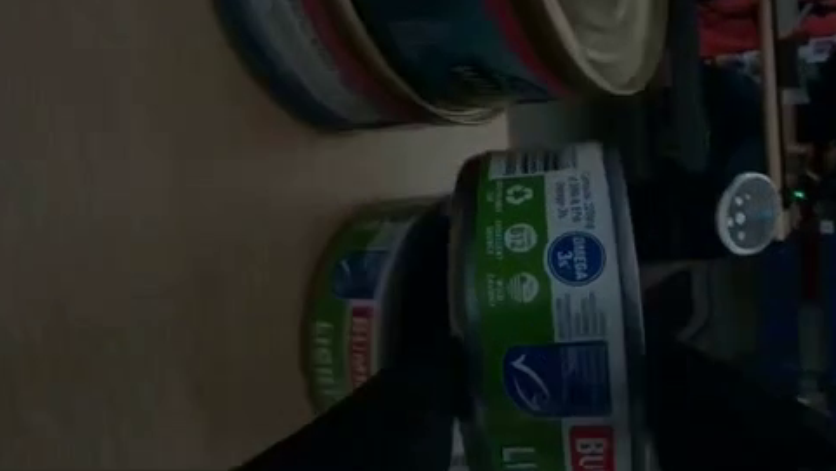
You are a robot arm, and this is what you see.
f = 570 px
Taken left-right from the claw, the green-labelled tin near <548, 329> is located 0.2 cm left.
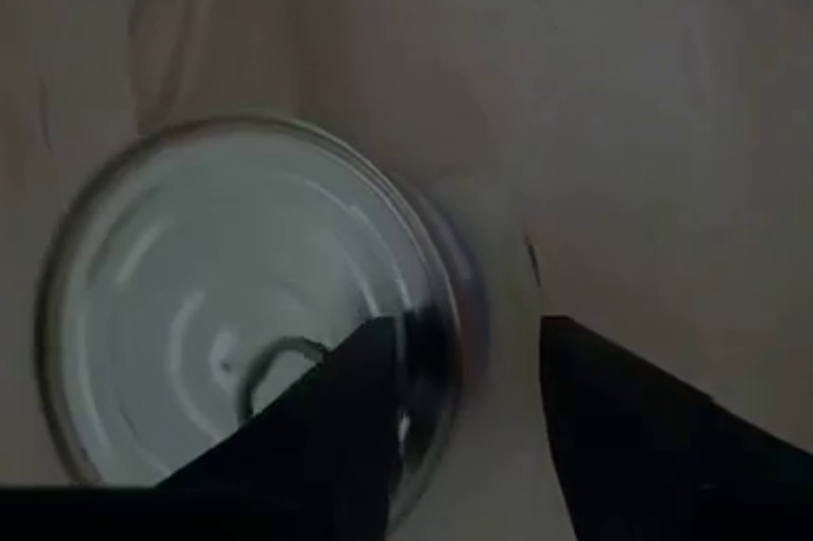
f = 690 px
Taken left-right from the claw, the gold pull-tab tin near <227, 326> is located 4.3 cm left.
